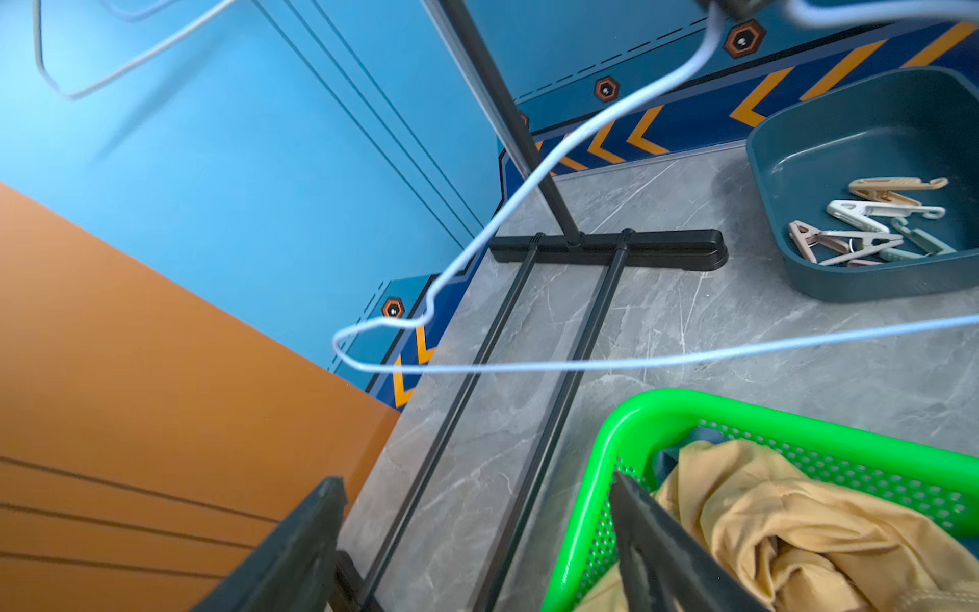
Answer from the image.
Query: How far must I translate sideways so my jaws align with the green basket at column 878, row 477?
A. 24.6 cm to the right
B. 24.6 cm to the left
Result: A
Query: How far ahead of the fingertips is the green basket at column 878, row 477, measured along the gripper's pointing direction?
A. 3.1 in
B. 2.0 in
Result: A
